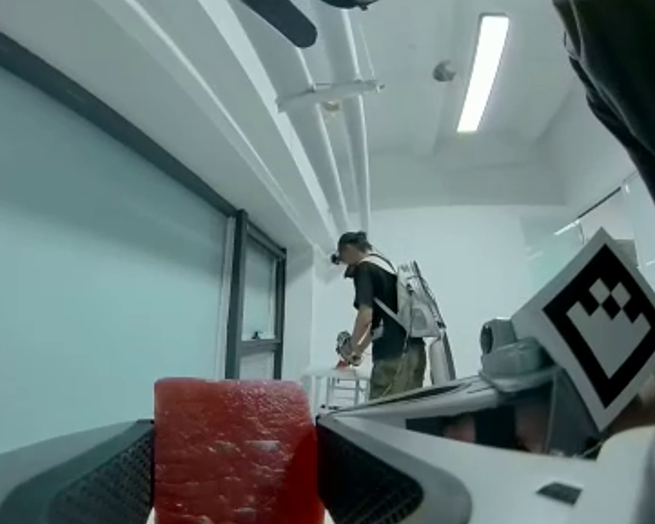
Of the point at (x=60, y=301) and the meat located at (x=234, y=463), the one in front from the camera's view is the meat located at (x=234, y=463).
The 3D distance between the meat located at (x=234, y=463) and the point at (x=60, y=301) comes to 86.6 centimeters.
As far as I can tell, the point at (x=289, y=396) is 9.2 centimeters from the camera.
Given the point at (x=169, y=367) and the point at (x=200, y=205), the farther one from the lens is the point at (x=200, y=205).
In the depth comparison of the point at (x=100, y=229) and the point at (x=218, y=169), the closer one is the point at (x=100, y=229).
The picture puts the point at (x=289, y=412) at a depth of 8.8 centimeters.
The segment joining the point at (x=169, y=367) and the point at (x=100, y=229) has a length of 67.5 centimeters.
